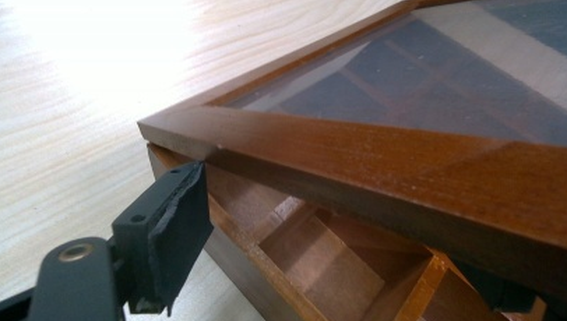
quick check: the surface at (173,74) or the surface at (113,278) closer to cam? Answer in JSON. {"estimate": "surface at (113,278)"}
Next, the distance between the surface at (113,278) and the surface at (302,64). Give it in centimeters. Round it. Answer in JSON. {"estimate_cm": 18}
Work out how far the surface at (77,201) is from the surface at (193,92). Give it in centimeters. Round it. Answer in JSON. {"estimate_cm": 11}
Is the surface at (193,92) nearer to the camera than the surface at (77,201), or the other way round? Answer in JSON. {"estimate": "surface at (77,201)"}
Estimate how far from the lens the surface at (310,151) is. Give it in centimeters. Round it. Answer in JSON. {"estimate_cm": 8}
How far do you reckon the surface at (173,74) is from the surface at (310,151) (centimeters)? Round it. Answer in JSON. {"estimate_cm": 20}
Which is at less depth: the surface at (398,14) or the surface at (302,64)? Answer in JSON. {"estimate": "surface at (302,64)"}
